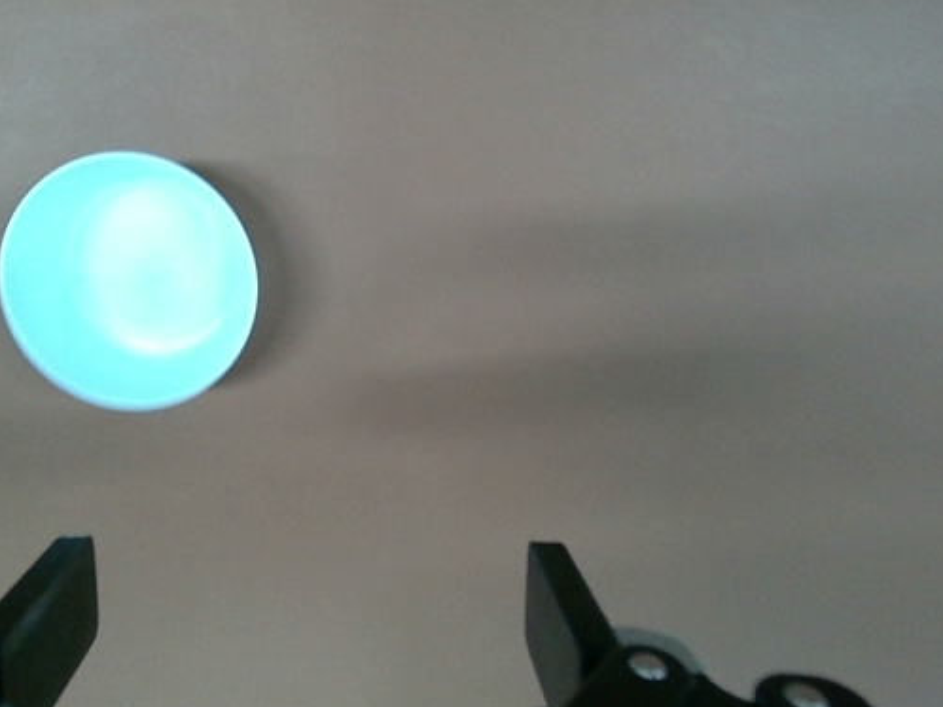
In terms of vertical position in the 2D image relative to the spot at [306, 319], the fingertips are further down.
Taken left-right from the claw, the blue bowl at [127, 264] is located 10.9 cm left.
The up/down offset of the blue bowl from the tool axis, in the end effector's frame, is 4.8 cm up.
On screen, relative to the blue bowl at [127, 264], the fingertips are lower.
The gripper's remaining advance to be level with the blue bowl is 21.9 cm.
